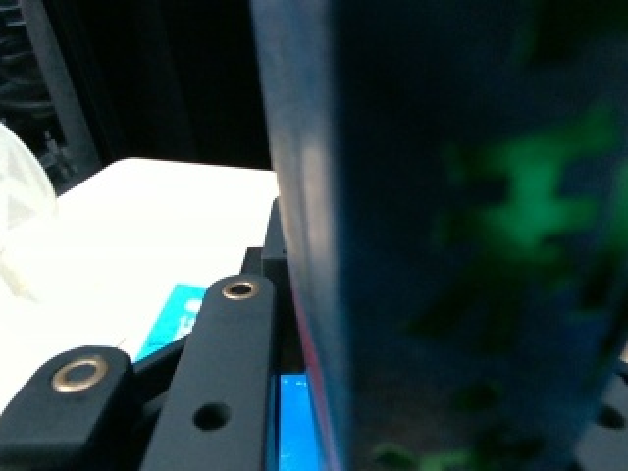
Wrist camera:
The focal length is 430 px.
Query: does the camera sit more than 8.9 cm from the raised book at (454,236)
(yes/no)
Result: No.
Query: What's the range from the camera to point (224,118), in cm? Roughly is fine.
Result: It's 138 cm away.
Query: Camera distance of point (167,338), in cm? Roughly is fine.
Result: Roughly 27 cm.
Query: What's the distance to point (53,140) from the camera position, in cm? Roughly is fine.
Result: Maybe 188 cm.
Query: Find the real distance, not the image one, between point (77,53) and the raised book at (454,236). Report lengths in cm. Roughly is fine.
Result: They're about 156 cm apart.
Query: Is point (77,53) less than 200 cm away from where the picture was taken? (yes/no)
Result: Yes.
